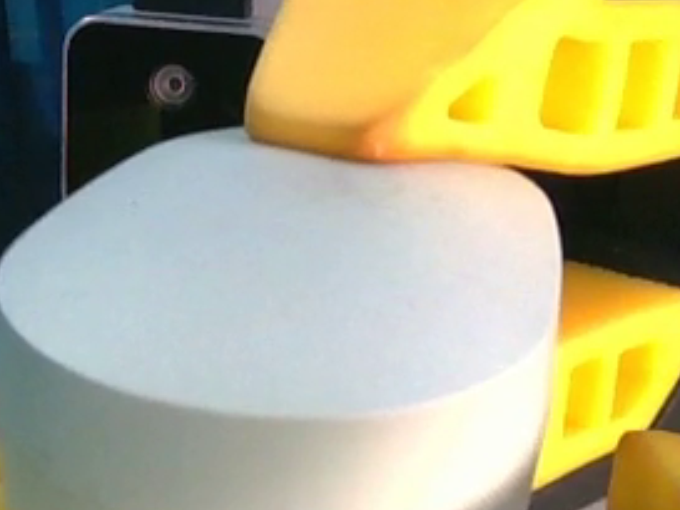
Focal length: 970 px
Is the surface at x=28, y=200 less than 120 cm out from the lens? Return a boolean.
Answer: true
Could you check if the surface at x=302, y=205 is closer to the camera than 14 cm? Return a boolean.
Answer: true
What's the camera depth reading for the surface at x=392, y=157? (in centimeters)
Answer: 8.3 cm
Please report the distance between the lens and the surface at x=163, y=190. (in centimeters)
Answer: 7.6 cm
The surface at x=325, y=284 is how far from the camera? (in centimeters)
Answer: 6.4 cm
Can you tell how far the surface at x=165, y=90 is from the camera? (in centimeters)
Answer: 18.0 cm
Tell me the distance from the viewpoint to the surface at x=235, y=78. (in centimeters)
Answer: 17.8 cm
